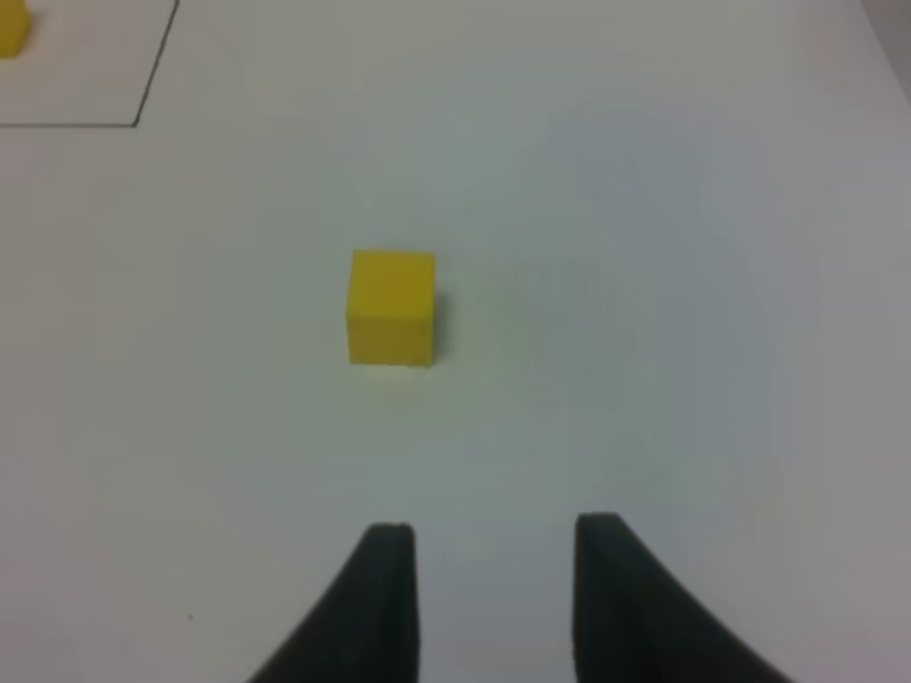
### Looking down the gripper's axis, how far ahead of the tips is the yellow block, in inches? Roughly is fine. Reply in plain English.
Close to 11 in.

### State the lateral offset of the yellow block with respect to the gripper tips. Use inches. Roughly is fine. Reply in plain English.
1 in left or so.

